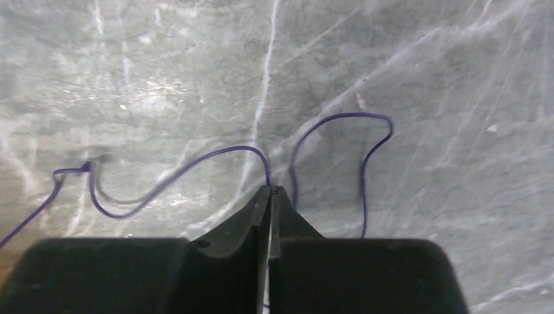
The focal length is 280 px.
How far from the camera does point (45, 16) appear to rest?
11.9 cm

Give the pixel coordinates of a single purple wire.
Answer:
(196,161)

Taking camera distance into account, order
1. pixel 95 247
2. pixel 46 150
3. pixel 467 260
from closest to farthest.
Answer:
pixel 95 247 → pixel 46 150 → pixel 467 260

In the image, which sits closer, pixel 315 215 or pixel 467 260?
pixel 315 215

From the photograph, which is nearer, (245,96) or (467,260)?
(245,96)

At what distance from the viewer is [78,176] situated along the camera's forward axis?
14.1cm

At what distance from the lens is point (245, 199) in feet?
0.504

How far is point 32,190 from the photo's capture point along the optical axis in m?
0.141

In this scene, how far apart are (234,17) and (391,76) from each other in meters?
0.080

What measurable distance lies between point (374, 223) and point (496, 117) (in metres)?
0.088

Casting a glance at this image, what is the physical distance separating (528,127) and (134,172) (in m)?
0.214

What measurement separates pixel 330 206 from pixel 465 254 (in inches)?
3.89

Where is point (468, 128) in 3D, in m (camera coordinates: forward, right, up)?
(0.153, 0.101, 0.015)

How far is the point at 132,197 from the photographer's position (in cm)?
14.7

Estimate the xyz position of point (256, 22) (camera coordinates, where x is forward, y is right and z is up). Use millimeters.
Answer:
(127, -12, 60)

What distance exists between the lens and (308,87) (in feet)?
0.453

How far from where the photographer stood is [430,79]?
14.2 centimetres

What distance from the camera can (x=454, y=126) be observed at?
15.2 cm
